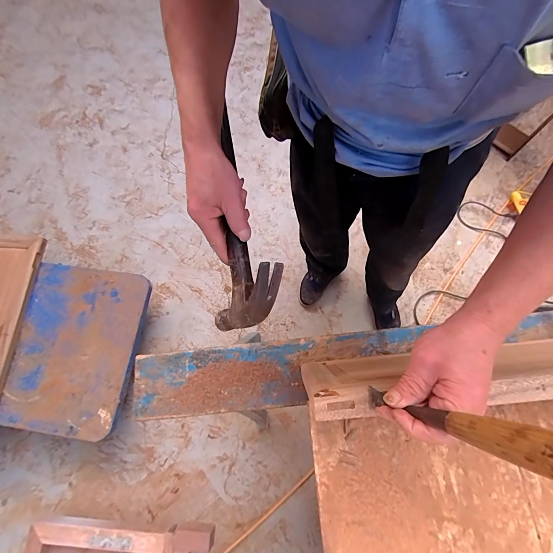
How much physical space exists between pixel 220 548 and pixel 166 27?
1335 millimetres

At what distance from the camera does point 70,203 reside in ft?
4.522

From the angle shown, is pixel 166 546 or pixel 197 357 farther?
pixel 166 546

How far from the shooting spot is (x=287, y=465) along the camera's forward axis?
1.048 metres

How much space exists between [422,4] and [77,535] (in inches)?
49.10

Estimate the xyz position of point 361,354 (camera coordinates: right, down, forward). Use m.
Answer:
(0.190, 0.175, 0.681)

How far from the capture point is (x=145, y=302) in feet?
3.585

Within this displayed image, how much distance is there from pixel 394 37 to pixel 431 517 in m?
0.527

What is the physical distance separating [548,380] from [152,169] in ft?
5.024

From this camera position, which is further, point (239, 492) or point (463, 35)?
point (239, 492)

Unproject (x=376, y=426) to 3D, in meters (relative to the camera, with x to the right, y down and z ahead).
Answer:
(0.141, 0.212, 0.429)

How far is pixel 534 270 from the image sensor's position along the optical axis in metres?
0.268

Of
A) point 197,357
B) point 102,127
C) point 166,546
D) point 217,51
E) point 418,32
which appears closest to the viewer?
point 418,32

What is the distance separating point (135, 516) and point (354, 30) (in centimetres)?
137.9

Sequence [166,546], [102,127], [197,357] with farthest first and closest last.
[102,127], [166,546], [197,357]

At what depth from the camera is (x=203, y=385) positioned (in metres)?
0.675

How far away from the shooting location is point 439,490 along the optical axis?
402mm

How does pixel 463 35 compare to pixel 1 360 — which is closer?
pixel 463 35

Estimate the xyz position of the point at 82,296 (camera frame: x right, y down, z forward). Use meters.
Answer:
(-0.689, 0.072, 1.083)

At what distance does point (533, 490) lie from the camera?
39.8cm

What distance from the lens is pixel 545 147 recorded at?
1.311m

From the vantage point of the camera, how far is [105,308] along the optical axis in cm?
108.1

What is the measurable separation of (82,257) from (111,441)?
74.3 centimetres
